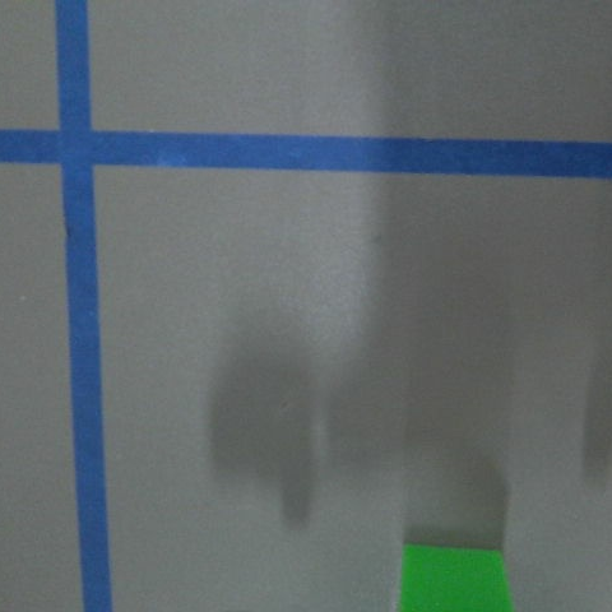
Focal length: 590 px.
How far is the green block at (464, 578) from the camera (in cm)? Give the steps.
Actual size ≈ 3.1 cm
Edge pixels: (402, 578), (505, 578)
Size in the image = 505 − 402 = 103 px
Distance = focal length × actual size / size in the image = 590 × 3.1 / 103 = 17.8 cm
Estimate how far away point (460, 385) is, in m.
0.181
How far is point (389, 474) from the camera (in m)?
0.187
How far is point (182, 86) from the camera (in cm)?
17.2
